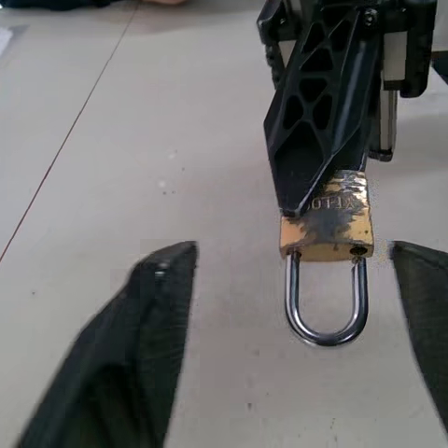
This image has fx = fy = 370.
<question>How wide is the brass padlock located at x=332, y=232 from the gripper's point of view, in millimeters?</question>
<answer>about 21 millimeters</answer>
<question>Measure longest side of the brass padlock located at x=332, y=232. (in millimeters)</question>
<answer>about 42 millimeters</answer>
